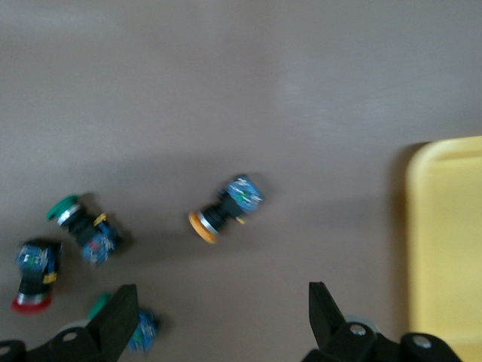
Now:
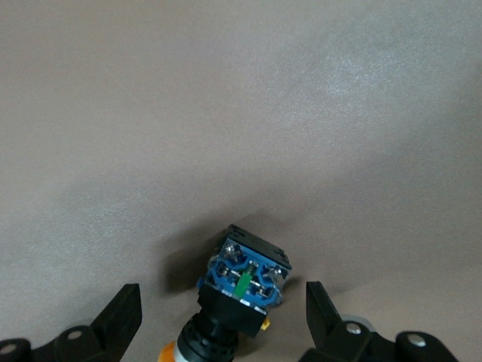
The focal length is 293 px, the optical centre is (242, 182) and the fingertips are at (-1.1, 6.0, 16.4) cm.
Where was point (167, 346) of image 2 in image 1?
[194, 213]
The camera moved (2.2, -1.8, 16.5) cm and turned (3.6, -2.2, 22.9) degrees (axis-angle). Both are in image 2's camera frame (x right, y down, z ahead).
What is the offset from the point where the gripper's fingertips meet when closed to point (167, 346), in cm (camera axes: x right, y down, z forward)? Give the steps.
Match in image 1: (194, 213)
Lens distortion: small
With the camera's turn undone = (194, 213) rotated by (-3.6, 2.2, -22.9) degrees = (224, 245)
Parallax in y = 245 - 346 = -101 px
Pixels from centre = 245 - 182 = 63 px
Depth = (focal length * move down - pixels from centre * move ahead) / parallax = (293 * (-1.8) - 63 * 16.5) / (-101) = (-527.4 - 1039.5) / (-101) = -1566.9 / (-101) = 15.5 cm
Right of the camera = (x - centre x) * depth / focal length = (167 - 242) * 15.5 / 293 = -4.0 cm
Down from the camera = (y - centre y) * depth / focal length = (346 - 182) * 15.5 / 293 = 8.7 cm
From the fingertips = (right, down, depth) - fingertips = (-4.0, 8.7, 15.5) - (-1.1, 6.0, 16.4) = (-2.9, 2.7, -0.9) cm
Between the fingers? no
